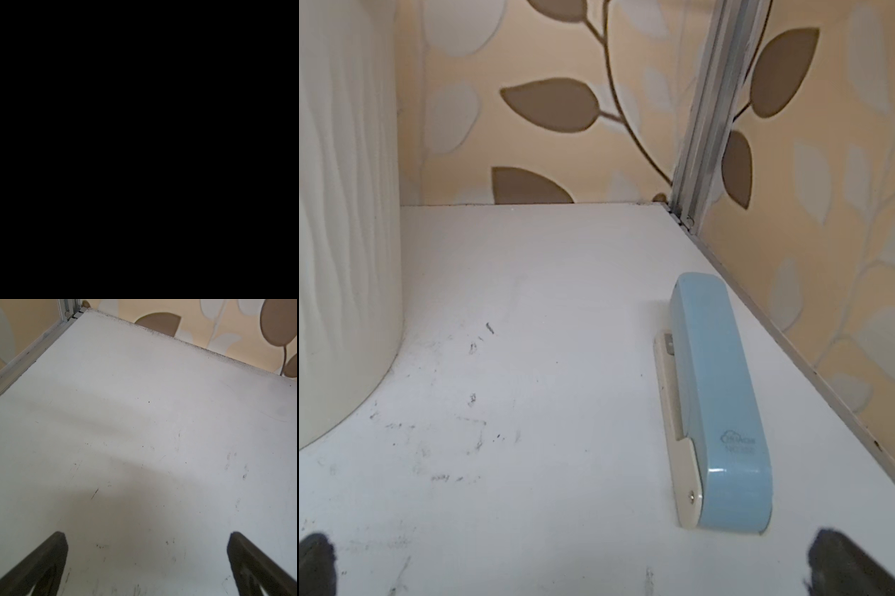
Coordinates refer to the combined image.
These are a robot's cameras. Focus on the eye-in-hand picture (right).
Q: The flat pale-blue case @ (723, 405), length end to end?
A: Approximately 14.8 cm.
Q: What's the distance to the flat pale-blue case @ (723, 405) from the camera position?
A: Maybe 24.8 cm.
